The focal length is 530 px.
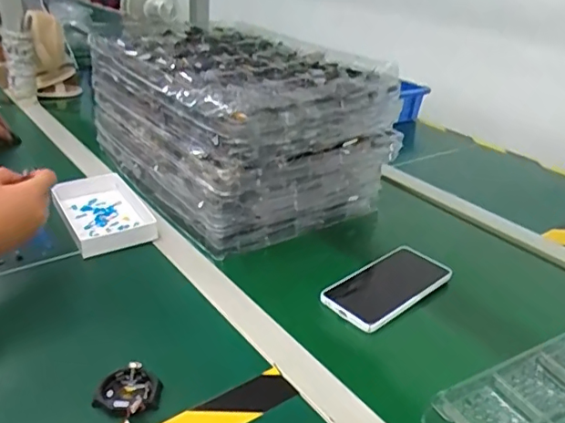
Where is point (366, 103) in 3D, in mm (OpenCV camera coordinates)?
(121, -156, 769)

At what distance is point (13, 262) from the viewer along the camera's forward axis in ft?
2.075

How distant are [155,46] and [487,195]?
0.718 metres

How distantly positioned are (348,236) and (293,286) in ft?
0.395

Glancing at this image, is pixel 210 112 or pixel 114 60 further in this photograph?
pixel 114 60

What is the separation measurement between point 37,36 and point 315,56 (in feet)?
2.249

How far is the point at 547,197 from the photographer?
1.059 metres

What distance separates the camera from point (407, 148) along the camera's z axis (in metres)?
1.271

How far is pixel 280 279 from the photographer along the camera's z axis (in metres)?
0.844

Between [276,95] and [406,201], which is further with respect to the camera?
[406,201]

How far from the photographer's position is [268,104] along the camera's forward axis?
2.350ft

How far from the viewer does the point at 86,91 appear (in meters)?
1.389

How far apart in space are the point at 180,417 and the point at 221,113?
35.6 centimetres

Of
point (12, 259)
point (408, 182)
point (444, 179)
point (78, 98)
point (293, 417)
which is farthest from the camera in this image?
point (78, 98)

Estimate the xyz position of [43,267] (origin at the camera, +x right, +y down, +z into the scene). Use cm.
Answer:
(-29.2, 6.9, 65.3)

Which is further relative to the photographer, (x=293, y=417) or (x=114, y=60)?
(x=114, y=60)

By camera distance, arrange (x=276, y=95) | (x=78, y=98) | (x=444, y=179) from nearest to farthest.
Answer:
(x=276, y=95) < (x=444, y=179) < (x=78, y=98)

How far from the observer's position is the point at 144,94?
32.89 inches

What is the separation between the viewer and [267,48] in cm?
95.9

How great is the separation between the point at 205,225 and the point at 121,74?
36.7 centimetres

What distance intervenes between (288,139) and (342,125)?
0.104 meters

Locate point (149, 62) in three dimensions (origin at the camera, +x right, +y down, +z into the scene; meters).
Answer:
(-0.210, -0.236, 0.845)

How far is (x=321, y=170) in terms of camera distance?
0.750 metres
